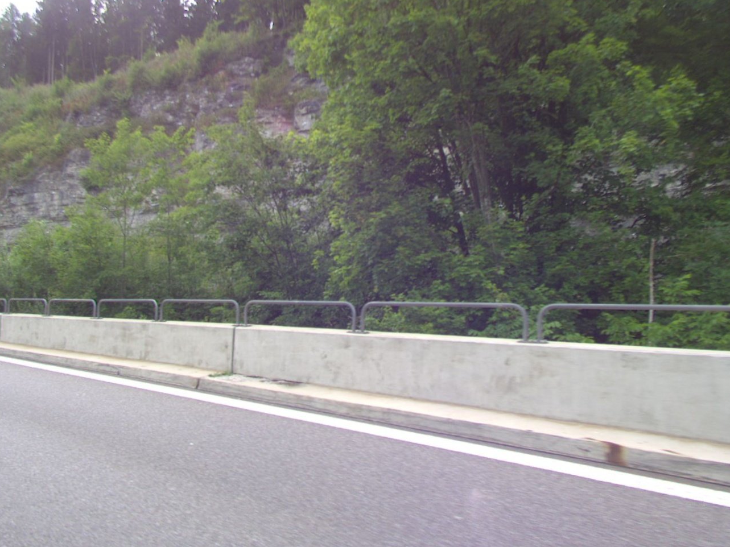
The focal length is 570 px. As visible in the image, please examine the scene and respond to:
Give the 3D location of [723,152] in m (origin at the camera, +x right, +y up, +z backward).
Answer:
(10.24, 3.37, -16.89)

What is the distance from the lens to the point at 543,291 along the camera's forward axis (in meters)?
12.3

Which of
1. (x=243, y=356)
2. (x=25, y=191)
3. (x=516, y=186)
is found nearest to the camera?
(x=243, y=356)

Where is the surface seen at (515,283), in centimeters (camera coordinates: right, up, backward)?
(350, -24, -1347)

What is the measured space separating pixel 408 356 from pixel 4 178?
56.9 metres

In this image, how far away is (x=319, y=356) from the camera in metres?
7.57

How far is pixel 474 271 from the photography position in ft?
39.7

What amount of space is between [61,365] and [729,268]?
47.9 ft

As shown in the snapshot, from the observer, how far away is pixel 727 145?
16553 mm

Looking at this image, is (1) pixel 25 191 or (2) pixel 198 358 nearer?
(2) pixel 198 358

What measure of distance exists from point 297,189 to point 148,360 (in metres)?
10.2

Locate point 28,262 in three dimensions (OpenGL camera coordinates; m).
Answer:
(-16.54, 0.53, -26.95)

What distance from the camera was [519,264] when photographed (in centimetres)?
1450

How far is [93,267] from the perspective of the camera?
2502 cm

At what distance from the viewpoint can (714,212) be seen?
640 inches

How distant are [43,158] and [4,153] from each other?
19.4 ft

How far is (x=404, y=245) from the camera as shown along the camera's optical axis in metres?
12.8

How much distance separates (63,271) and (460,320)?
85.9 feet

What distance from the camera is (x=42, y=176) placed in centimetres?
5034

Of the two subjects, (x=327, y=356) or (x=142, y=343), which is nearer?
(x=327, y=356)

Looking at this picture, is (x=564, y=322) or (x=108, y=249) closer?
(x=564, y=322)

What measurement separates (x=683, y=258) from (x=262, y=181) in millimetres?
13084

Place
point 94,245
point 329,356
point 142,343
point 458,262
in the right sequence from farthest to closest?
point 94,245, point 458,262, point 142,343, point 329,356
